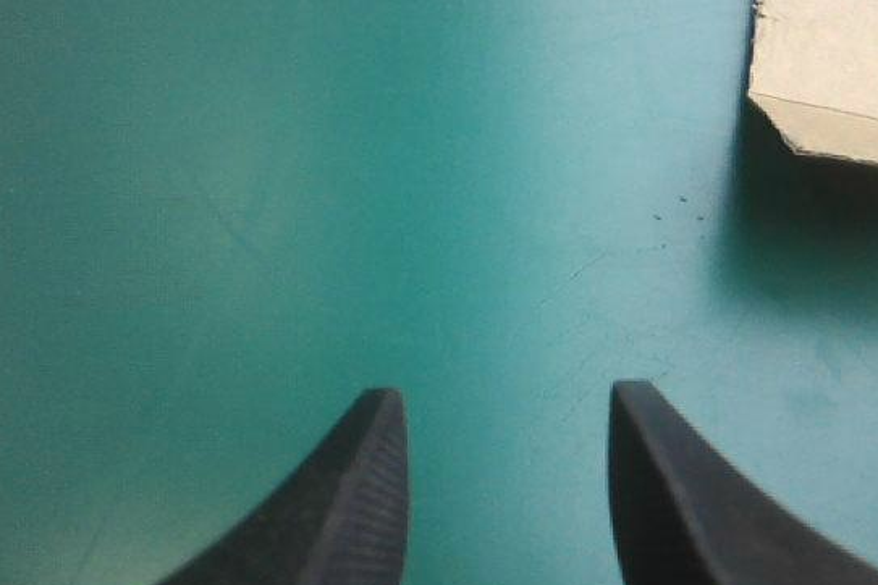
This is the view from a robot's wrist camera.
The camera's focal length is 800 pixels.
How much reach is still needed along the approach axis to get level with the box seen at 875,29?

roughly 9.7 inches

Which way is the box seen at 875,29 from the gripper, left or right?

right

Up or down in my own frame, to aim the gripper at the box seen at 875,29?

up

